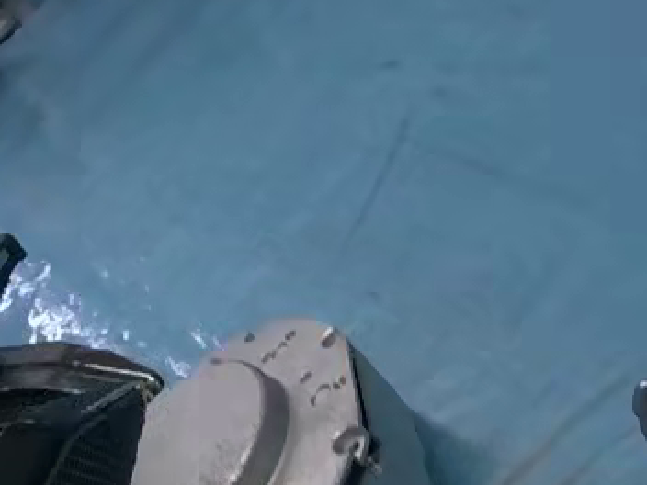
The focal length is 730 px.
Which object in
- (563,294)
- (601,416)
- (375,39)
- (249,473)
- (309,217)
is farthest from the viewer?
(375,39)

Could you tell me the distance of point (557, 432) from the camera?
16.4 centimetres

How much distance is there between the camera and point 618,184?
207 millimetres

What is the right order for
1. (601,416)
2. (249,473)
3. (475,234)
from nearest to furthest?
(249,473) < (601,416) < (475,234)

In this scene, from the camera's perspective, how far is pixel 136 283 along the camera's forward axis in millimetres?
318

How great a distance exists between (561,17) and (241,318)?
15.8cm

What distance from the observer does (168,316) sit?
0.288 metres

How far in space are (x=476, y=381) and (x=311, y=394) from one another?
0.053m

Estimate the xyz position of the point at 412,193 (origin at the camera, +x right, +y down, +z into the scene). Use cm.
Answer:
(3.1, -1.6, 25.4)

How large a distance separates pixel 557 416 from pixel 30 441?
12.8cm

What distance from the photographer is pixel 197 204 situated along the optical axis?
0.333 meters

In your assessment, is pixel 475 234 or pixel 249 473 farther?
pixel 475 234

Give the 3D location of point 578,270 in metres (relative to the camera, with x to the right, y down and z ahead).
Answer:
(0.068, 0.008, 0.194)

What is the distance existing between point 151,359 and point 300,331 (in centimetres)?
11.8

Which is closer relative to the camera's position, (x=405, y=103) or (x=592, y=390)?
(x=592, y=390)

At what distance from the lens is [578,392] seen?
0.168 meters

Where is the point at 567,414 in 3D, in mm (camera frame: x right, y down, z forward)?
(57, 40, 166)

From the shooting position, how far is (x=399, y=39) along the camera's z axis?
0.324 meters

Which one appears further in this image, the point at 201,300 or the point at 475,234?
the point at 201,300

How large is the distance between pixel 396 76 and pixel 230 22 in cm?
18.7

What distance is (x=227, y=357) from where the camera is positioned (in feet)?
0.615

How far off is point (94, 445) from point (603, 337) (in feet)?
0.438

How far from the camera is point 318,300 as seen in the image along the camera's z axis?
0.244 metres
